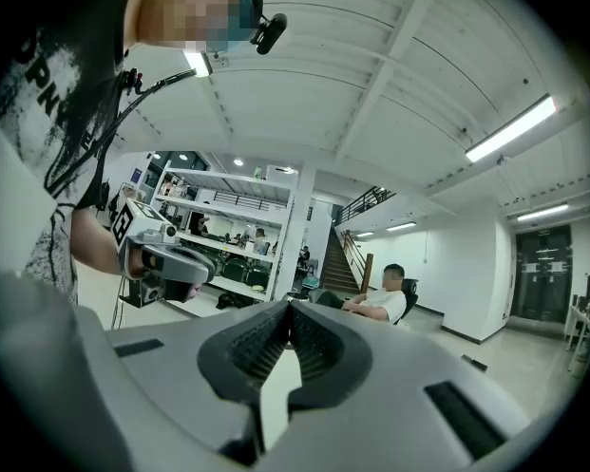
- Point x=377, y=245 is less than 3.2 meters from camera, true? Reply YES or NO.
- NO
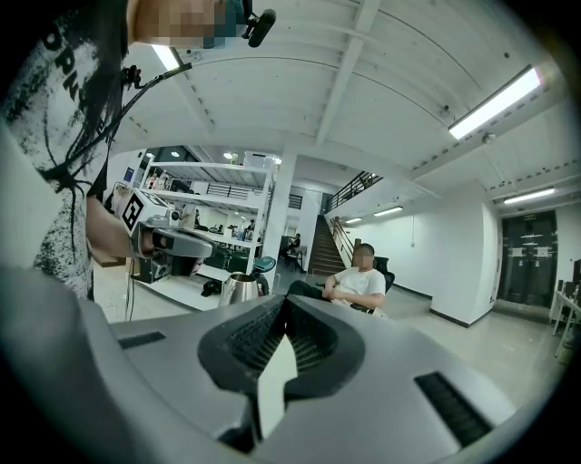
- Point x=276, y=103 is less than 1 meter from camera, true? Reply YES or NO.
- NO
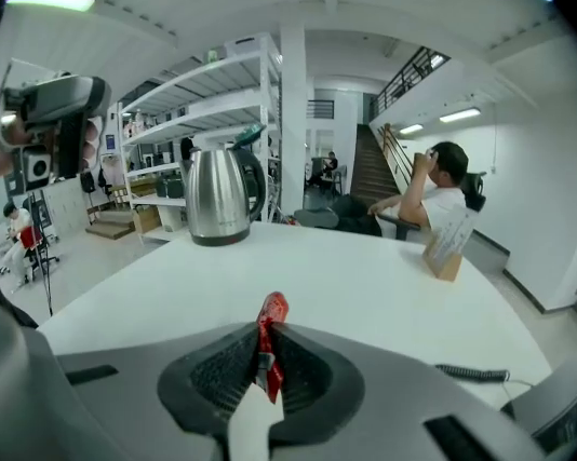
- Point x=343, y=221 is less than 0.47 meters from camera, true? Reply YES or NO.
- NO
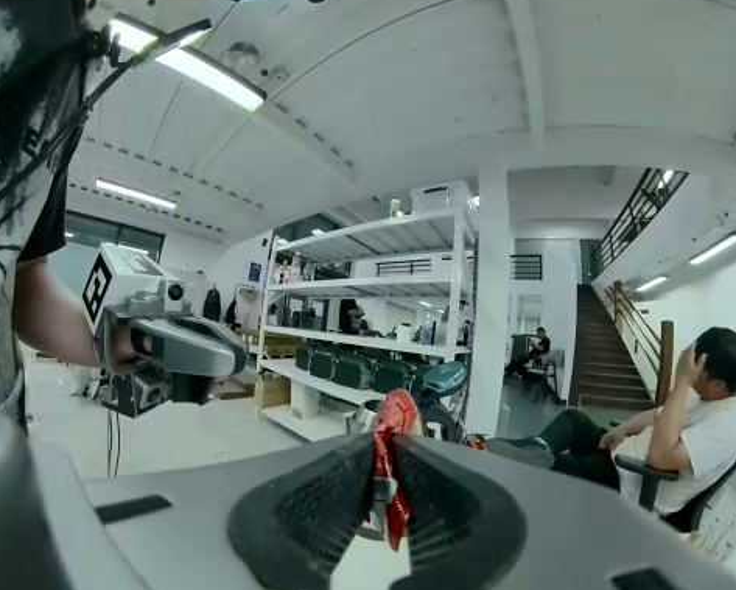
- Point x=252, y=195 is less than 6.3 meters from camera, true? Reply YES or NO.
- YES
